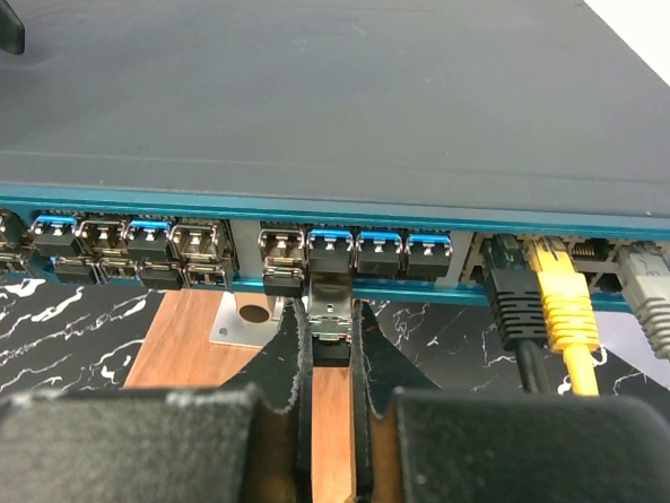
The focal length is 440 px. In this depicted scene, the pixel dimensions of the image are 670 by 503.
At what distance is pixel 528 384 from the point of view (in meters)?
0.109

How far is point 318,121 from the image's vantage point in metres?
0.160

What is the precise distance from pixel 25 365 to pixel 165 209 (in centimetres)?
41.4

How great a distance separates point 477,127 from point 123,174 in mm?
121

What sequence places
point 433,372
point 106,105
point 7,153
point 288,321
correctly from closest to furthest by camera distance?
point 288,321
point 7,153
point 106,105
point 433,372

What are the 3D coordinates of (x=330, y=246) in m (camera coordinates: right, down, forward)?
(-0.001, -0.001, 0.131)

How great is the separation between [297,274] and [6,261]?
0.097 meters

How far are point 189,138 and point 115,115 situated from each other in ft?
0.110

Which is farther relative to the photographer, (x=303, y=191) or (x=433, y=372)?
(x=433, y=372)

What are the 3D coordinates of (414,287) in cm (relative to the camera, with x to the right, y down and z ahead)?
(2.8, 1.3, 15.5)

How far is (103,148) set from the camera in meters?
0.147

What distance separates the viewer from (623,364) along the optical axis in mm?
459

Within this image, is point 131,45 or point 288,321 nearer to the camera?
point 288,321

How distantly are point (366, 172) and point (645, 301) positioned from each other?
88 mm

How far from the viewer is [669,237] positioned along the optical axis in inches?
4.95

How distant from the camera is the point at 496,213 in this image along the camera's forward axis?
0.127 metres

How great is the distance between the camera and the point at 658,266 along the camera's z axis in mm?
128

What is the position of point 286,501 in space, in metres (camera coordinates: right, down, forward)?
(-0.008, 0.039, 0.069)

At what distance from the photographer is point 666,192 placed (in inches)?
5.25

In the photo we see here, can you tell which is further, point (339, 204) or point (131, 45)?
point (131, 45)

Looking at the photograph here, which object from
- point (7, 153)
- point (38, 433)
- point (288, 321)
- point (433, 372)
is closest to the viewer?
point (38, 433)

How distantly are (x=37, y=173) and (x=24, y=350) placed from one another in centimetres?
39.6

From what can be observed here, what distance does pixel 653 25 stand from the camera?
315 mm
